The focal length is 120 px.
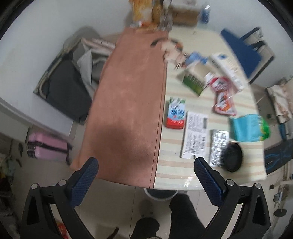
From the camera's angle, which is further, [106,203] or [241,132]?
[106,203]

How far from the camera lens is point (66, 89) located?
849mm

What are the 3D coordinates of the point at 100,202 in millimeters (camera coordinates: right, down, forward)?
(-436, 791, 831)

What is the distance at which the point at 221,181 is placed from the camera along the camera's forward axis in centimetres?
6.5

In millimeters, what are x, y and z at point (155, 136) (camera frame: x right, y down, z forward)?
(28, 50, 334)

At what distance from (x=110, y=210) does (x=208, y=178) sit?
3.744ft

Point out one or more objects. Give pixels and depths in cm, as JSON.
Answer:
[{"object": "red wrapper", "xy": [223, 95], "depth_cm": 34.9}, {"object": "white printed sheet", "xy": [195, 135], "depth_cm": 32.0}, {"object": "silver foil wrapper", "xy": [218, 146], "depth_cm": 29.5}, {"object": "brown mat", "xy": [130, 101], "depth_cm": 39.2}, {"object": "white-rimmed bin", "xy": [161, 194], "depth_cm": 71.3}, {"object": "black cup lid", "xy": [232, 157], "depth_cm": 26.7}]

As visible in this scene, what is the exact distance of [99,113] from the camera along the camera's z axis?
0.389 m

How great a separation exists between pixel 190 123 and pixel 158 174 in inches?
7.04

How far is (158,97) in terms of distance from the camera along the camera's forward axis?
0.388 m

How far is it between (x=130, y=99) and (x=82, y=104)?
948mm

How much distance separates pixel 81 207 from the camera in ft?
2.643

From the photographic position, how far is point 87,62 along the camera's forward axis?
0.842m

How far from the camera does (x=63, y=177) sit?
96.1cm

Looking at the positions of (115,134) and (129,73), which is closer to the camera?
(115,134)

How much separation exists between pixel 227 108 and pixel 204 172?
346 millimetres

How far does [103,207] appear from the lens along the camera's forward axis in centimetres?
81.0
